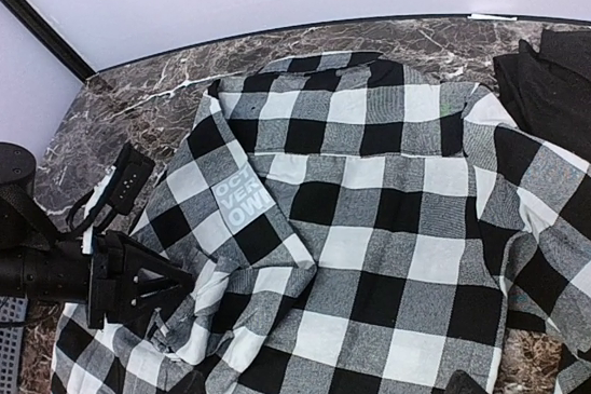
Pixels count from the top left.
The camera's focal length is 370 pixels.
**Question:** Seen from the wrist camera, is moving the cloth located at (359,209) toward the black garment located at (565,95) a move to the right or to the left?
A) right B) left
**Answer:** A

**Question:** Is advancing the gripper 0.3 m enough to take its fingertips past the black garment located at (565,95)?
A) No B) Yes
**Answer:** B

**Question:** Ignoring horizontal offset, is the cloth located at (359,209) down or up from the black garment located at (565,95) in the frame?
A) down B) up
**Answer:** A

